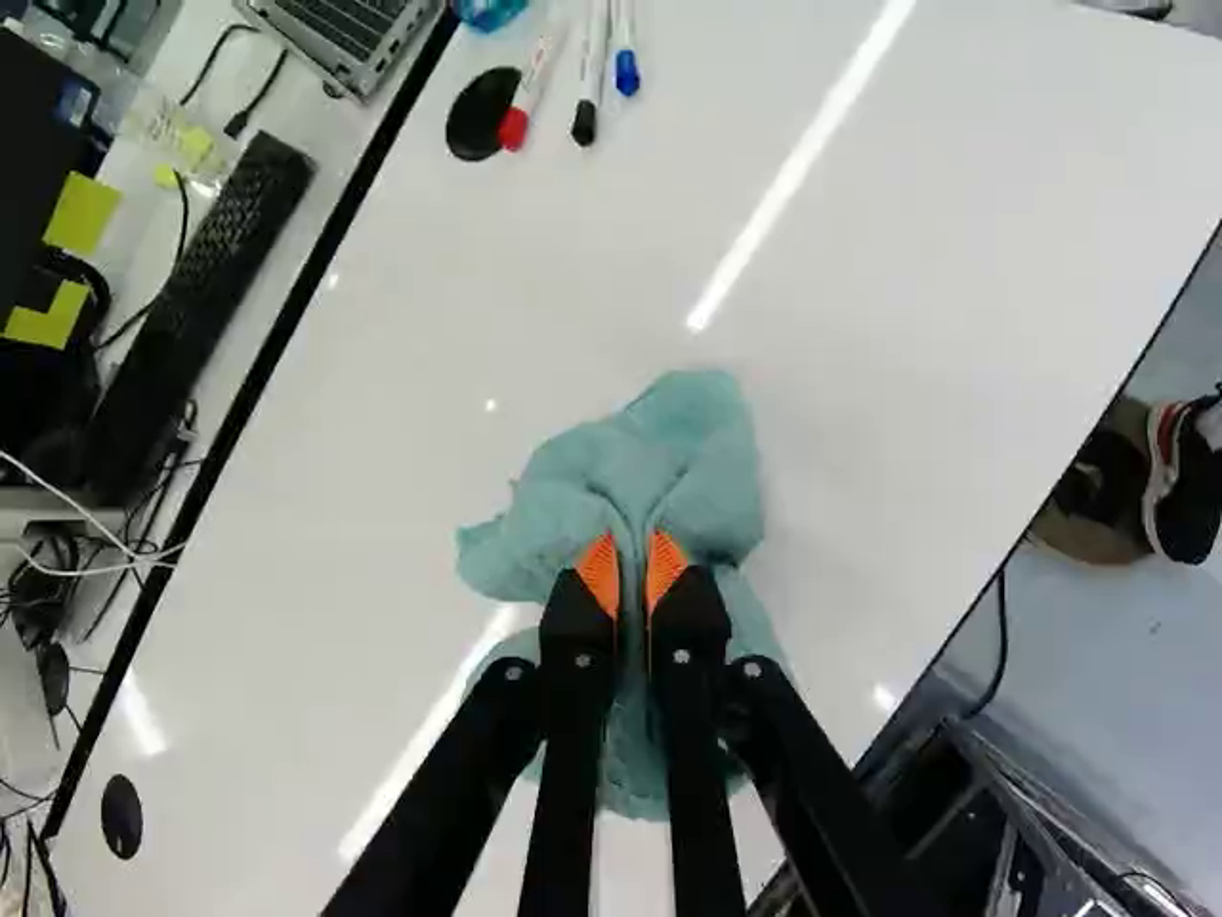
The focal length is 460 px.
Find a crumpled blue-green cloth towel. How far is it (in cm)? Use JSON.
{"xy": [669, 449], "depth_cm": 20.5}
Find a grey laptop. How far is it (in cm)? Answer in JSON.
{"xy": [354, 25], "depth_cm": 44.2}
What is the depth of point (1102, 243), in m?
0.234
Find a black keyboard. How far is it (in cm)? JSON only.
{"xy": [207, 268], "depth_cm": 47.3}
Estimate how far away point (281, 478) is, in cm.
43.4
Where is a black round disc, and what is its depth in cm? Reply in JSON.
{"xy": [482, 115], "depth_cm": 39.8}
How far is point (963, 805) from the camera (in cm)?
59.0
